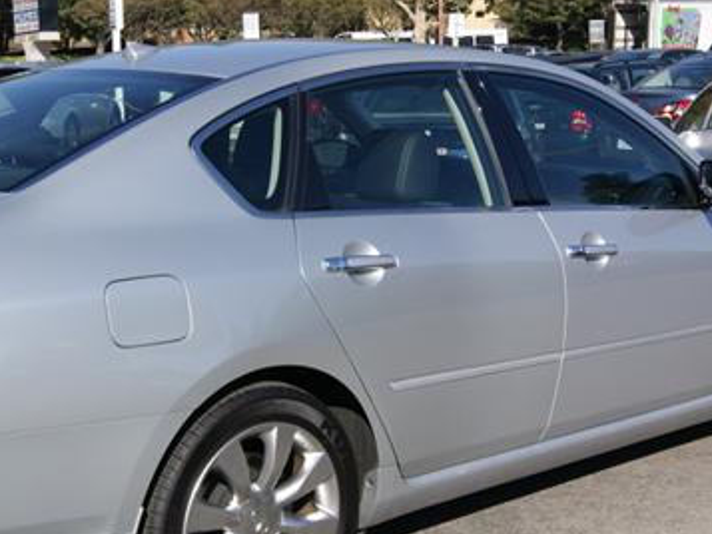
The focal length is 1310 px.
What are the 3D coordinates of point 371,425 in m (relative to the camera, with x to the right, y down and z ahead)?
(0.05, 0.45, 3.77)

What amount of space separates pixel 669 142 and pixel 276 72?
5.75ft

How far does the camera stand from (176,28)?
58338mm

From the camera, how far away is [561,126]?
4699mm

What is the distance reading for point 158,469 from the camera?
10.7 ft

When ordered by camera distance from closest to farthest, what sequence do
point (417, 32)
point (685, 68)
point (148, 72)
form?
point (148, 72) → point (685, 68) → point (417, 32)

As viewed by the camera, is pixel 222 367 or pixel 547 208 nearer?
pixel 222 367

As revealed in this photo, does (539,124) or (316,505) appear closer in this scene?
(316,505)

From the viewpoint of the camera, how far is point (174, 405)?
320 centimetres

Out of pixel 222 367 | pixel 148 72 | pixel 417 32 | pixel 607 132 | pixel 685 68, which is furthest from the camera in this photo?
pixel 417 32

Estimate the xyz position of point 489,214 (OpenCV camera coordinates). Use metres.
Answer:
(0.42, -0.17, 4.13)

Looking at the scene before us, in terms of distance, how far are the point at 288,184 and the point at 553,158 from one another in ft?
4.01

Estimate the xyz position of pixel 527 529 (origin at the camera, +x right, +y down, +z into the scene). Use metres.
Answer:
(0.59, 0.90, 4.56)

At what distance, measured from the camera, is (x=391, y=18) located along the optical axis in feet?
203

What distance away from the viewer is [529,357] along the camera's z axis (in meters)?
4.14

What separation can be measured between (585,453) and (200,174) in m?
1.79

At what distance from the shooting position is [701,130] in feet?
31.6

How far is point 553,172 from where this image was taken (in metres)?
4.46

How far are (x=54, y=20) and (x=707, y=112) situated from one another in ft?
65.3

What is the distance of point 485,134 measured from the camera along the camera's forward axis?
13.9ft

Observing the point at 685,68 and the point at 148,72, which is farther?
the point at 685,68

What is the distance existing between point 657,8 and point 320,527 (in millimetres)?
52795

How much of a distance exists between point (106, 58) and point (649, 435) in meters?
2.33
